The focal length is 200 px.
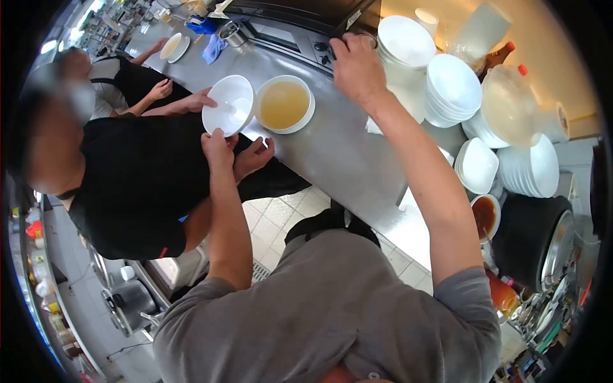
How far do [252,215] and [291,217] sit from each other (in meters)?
0.368

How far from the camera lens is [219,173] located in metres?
0.419

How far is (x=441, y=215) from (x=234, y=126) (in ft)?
1.773

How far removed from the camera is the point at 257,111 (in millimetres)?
587

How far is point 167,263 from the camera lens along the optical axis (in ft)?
3.943

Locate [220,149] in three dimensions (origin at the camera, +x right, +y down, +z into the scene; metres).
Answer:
(-0.209, -0.099, 0.431)

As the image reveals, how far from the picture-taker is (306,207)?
1.624m

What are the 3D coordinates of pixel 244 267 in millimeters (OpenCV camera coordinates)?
(-135, 164, 382)

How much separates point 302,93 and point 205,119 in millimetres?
295

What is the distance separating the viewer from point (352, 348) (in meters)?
0.143

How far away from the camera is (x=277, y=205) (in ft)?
5.531

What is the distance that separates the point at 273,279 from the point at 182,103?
21.06 inches

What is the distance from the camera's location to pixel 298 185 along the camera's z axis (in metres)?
1.362

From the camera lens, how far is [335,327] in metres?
0.169

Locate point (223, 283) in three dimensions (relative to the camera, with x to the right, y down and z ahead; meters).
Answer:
(-0.136, 0.150, 0.270)

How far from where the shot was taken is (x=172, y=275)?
117.8 centimetres
